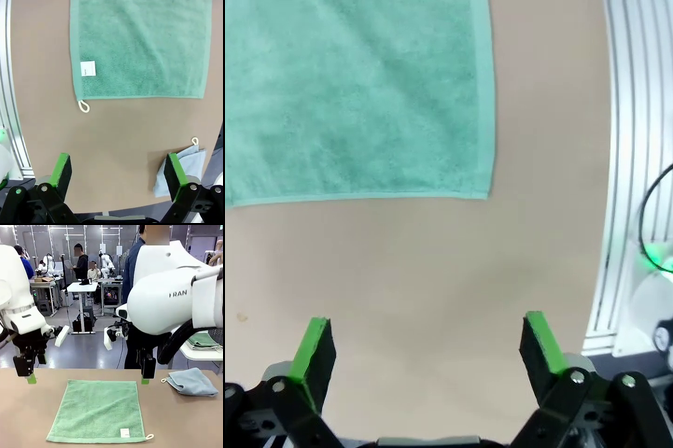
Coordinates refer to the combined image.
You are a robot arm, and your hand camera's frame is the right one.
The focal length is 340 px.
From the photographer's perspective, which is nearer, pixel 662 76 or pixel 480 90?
pixel 480 90

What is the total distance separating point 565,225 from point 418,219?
0.167 metres

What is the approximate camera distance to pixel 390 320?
41.7 cm

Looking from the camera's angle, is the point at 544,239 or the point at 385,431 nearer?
the point at 544,239

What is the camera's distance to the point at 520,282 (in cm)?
39.6

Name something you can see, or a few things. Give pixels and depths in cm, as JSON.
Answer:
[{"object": "green towel", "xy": [348, 94], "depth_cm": 33.2}]

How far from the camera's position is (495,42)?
31.6 cm

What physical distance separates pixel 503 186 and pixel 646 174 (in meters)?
0.303

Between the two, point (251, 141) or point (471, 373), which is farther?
point (471, 373)

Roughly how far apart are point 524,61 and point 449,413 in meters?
0.492

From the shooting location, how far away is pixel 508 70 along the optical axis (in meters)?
0.325

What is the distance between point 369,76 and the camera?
1.070ft

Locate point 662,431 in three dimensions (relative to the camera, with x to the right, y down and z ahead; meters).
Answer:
(0.062, 0.058, 0.069)

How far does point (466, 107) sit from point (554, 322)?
28.4 cm

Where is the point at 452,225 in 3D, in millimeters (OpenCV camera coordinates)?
(4, 2, 376)

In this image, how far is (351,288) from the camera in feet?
1.324

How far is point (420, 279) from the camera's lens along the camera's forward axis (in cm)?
39.8

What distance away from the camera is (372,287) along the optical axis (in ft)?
1.320
